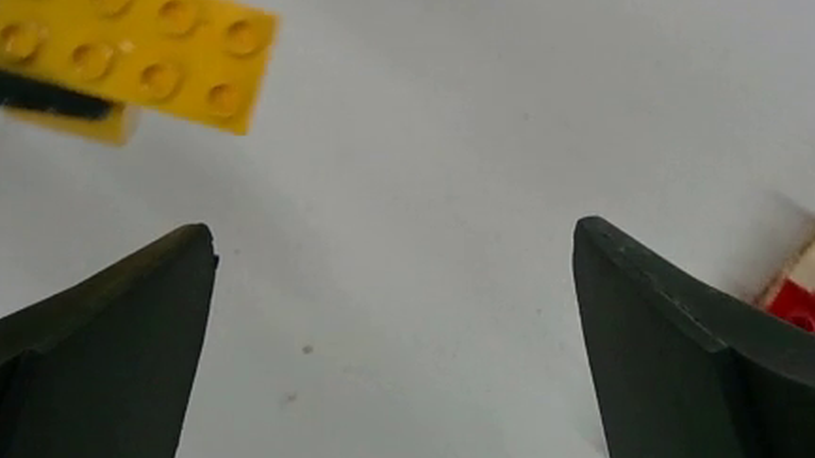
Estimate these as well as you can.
Q: To tow the yellow lego at pixel (99, 27) closer to the centre of the photo, which side of it should the rope be tied to, left or right?
A: right
Q: Suppose a robot drags the yellow lego at pixel (99, 27) a little to the right. Relative to the image, is that away from the centre or toward the centre?
A: toward the centre
